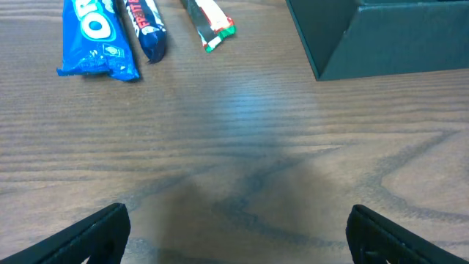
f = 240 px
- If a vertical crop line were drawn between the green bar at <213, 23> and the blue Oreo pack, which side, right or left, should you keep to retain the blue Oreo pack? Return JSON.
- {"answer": "left"}
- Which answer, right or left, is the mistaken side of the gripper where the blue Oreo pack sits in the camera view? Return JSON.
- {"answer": "right"}
